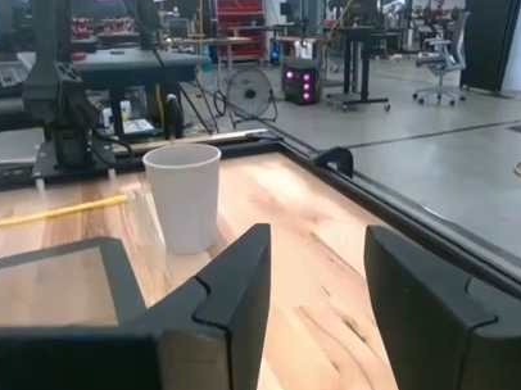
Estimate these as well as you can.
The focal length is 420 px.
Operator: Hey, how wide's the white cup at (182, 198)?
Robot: Something like 6.7 centimetres.
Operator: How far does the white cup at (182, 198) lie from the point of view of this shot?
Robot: Roughly 42.5 centimetres from the viewpoint.
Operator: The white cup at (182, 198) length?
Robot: Around 12.4 centimetres long.
